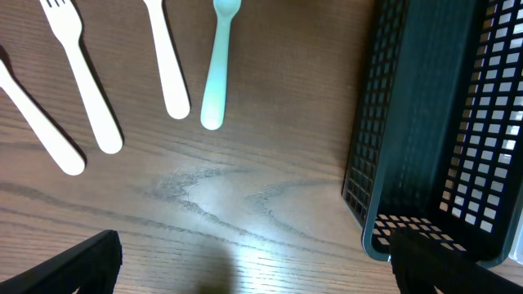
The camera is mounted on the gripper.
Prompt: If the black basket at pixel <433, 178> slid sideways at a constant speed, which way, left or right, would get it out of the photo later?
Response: left

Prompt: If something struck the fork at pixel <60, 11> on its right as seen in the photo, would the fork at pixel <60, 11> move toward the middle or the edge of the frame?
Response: the edge

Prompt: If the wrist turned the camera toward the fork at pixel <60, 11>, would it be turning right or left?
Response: left

